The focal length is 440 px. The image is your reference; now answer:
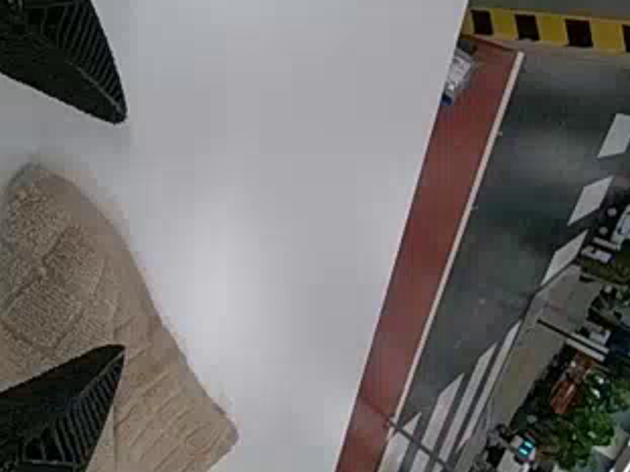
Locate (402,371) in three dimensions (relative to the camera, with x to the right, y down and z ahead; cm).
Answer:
(65.5, 102.6, 334.1)

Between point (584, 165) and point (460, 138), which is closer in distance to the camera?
point (460, 138)

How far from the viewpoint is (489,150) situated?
284.3 cm

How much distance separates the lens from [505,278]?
182.10 inches

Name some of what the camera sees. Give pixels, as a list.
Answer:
- towel (63, 276)

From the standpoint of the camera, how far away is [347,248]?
450mm

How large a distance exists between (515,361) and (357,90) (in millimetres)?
7782

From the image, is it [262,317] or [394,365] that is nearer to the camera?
[262,317]

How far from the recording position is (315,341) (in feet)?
1.57

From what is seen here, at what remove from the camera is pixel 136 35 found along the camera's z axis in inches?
8.93

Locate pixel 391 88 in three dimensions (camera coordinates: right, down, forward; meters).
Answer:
(0.069, -0.133, 0.395)

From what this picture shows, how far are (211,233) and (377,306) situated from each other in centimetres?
29.0

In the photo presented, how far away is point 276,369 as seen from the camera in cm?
44.7

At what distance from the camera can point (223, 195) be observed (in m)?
0.31

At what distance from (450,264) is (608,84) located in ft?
10.01

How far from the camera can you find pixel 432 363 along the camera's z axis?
3845 mm

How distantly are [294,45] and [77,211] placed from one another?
7.05 inches

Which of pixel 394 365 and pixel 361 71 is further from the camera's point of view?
pixel 394 365
